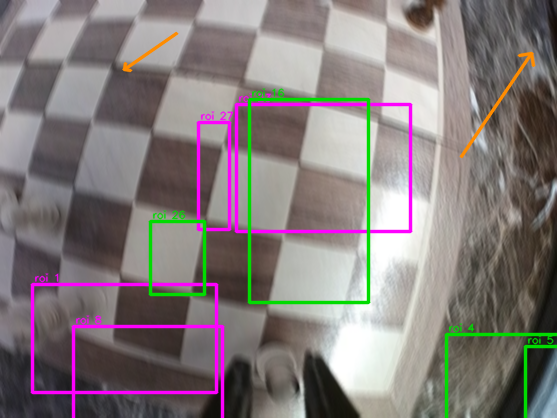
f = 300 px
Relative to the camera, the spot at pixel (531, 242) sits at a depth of 15.3 cm.
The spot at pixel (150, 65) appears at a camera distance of 11.5 cm.
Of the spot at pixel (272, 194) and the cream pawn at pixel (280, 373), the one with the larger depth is the spot at pixel (272, 194).
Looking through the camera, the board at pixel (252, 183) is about 11.5 cm away.
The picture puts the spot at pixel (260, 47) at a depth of 11.9 cm.
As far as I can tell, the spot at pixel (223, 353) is 11.0 cm from the camera.
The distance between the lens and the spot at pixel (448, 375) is 14.2 cm.
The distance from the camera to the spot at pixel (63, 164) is 10.9 cm.
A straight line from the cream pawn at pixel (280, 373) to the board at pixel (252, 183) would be 7.1 cm long.
